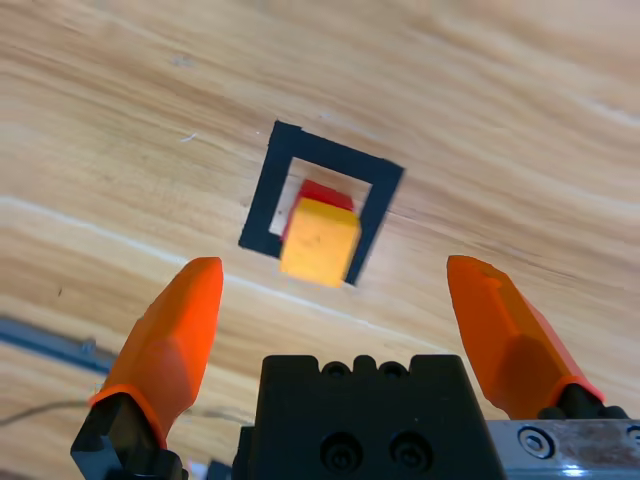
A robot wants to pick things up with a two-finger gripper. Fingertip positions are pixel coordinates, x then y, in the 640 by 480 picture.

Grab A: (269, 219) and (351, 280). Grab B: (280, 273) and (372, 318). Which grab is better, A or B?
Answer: A

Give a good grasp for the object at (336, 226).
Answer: [[274, 221], [364, 247]]

